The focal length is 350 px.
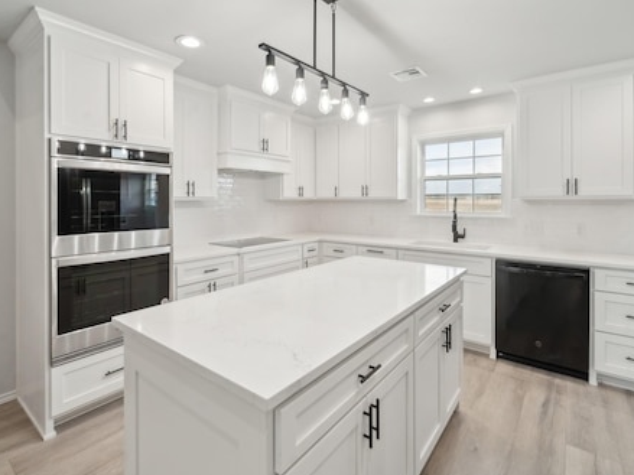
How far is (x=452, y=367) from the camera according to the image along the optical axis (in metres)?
2.22

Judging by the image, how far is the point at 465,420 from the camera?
2363 millimetres

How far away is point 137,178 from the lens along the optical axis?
2.38 meters

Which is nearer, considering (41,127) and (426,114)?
(41,127)

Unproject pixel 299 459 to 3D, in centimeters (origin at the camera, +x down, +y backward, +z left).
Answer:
(58, -97, 5)

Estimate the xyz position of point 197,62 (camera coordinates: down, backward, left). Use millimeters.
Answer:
(-1422, -2723, 974)

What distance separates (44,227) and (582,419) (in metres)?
3.55

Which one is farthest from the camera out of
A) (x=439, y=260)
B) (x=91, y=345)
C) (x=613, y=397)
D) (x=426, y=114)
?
(x=426, y=114)

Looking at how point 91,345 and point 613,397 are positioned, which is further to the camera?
point 613,397

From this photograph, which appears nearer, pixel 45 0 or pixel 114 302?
pixel 45 0

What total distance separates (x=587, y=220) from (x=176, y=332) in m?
3.64

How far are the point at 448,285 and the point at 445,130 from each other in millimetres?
2659

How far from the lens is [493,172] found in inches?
149

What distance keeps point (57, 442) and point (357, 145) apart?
12.6 ft

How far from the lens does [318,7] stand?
193 centimetres

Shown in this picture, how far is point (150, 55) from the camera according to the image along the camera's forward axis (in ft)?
7.83

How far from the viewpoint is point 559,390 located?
9.07 ft

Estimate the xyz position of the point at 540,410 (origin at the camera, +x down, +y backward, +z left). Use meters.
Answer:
(1.14, -2.49, -1.49)

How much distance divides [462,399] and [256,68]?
3.02 meters

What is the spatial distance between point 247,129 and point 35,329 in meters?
2.46

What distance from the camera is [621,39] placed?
7.90ft

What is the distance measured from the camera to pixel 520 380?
291 centimetres

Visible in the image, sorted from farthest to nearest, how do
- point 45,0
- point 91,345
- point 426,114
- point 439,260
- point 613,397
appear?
point 426,114, point 439,260, point 613,397, point 91,345, point 45,0
